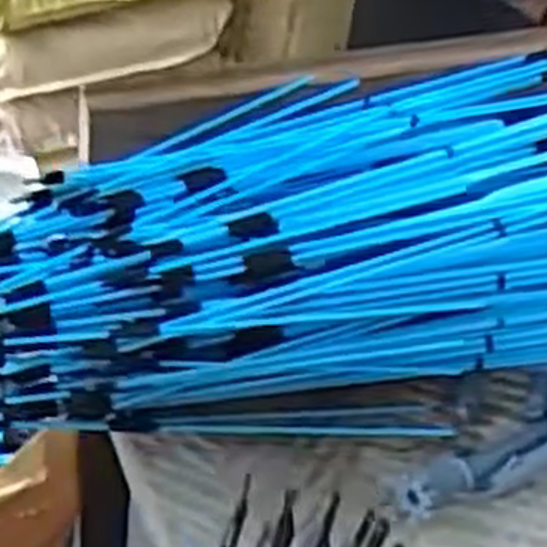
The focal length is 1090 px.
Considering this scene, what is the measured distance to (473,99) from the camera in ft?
1.82

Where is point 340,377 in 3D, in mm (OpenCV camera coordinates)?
(30, 47, 506)

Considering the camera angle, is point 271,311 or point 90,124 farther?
point 90,124

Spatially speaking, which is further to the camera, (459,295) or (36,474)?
(36,474)

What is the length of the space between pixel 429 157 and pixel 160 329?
0.501 ft

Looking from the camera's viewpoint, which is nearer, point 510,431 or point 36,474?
point 510,431

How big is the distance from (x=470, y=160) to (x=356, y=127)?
5.8 centimetres

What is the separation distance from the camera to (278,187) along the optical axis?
506 mm

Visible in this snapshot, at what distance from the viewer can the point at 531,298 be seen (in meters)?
0.50

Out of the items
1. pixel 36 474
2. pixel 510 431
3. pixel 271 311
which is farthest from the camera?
pixel 36 474

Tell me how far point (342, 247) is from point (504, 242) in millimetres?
75

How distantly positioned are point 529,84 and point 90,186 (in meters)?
0.23

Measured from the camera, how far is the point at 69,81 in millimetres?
1496

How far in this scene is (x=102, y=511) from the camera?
0.63 meters

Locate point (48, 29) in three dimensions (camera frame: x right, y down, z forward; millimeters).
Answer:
(-302, -327, 1436)

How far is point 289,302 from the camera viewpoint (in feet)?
1.56

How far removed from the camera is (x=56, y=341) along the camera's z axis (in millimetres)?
455

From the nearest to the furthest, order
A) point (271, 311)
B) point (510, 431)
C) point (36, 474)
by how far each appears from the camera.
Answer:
point (271, 311)
point (510, 431)
point (36, 474)

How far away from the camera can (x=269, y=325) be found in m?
0.48

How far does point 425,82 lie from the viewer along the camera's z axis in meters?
0.57

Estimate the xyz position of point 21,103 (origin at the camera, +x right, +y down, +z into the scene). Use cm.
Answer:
(-34.7, -23.3, 148.1)

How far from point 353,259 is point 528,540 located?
144 millimetres
